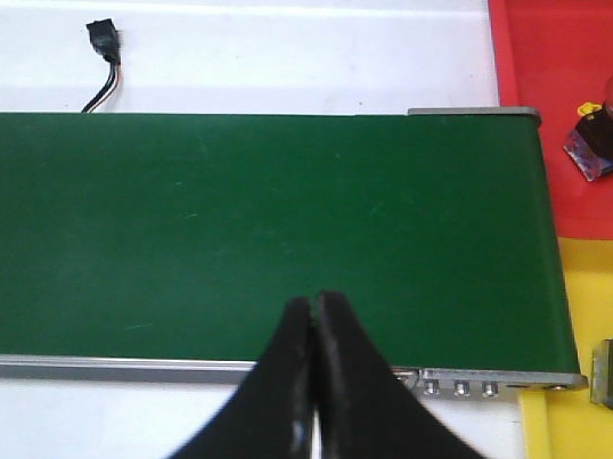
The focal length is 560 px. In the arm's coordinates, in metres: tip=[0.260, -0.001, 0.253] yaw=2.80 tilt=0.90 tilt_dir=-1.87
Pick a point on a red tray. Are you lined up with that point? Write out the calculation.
Red tray: pixel (578, 14)
Spot straight below the gripper: (348, 440)
Error right in the image ~ 0.199 m
Error up in the image ~ 0.318 m
Image right, in the arm's axes = (cos(yaw), sin(yaw)) = (cos(2.80), sin(2.80)) = (-0.942, 0.335)
Image up, in the arm's axes = (-sin(yaw), cos(yaw)) = (-0.335, -0.942)
Move = error right * image right + error up * image up = 0.199 * (-0.942, 0.335) + 0.318 * (-0.335, -0.942) = (-0.294, -0.233) m
Goal = tip + move = (0.260, -0.001) + (-0.294, -0.233) = (-0.034, -0.234) m
Distance to move = sqrt((-0.294)**2 + (-0.233)**2) = 0.375 m
Lined up (within 0.02 m)? 0.375 >= 0.02, so no
